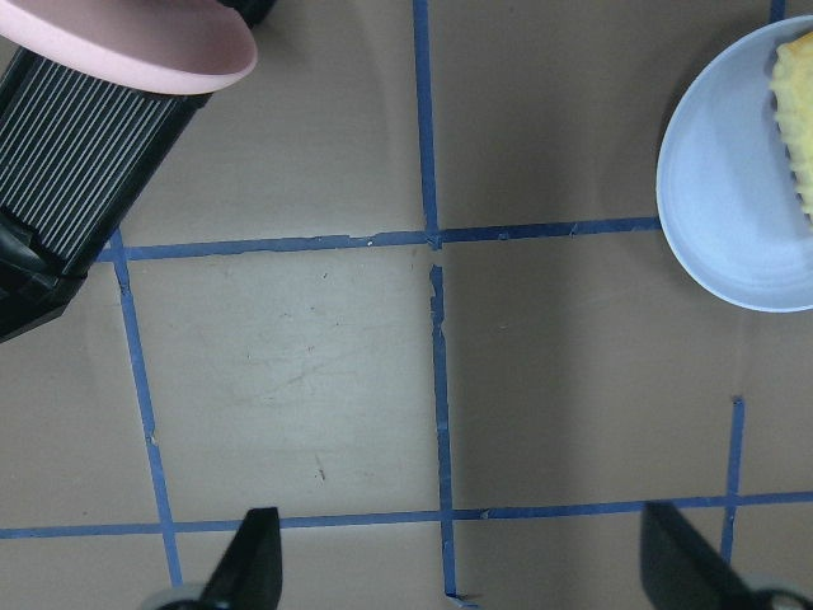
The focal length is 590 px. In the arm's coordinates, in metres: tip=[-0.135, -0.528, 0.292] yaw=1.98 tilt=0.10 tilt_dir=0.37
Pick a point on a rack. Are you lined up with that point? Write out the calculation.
Rack: pixel (89, 159)
Where the gripper would land: (429, 300)
Gap right in the picture ≈ -0.235 m
Gap up in the picture ≈ 0.109 m
Picture right, in the arm's axes = (cos(yaw), sin(yaw)) = (cos(1.98), sin(1.98)) = (-0.398, 0.917)
Picture up, in the arm's axes = (-sin(yaw), cos(yaw)) = (-0.917, -0.398)
Move = gap right × picture right + gap up × picture up = -0.235 × (-0.398, 0.917) + 0.109 × (-0.917, -0.398) = (-0.006, -0.259) m
Target = tip + move = (-0.135, -0.528) + (-0.006, -0.259) = (-0.141, -0.787) m
Distance to move = √((-0.006)² + (-0.259)²) = 0.259 m
Lined up (within 0.02 m)? 0.259 ≥ 0.02, so no
